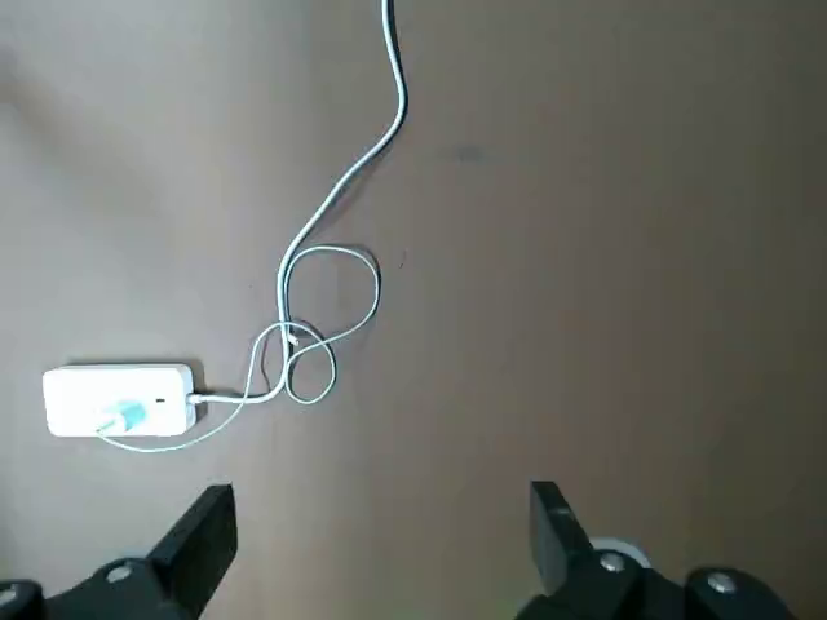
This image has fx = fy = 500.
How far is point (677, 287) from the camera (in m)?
0.609
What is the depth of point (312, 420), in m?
0.650
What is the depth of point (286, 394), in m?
0.647
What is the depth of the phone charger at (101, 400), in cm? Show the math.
Actual size ≈ 18.4 cm
Edges: (45, 400), (186, 400)
Size in pixels = 186 − 45 = 141 px
Distance from the camera = focal length × actual size / size in pixels = 500 × 18.4 / 141 = 65.2 cm
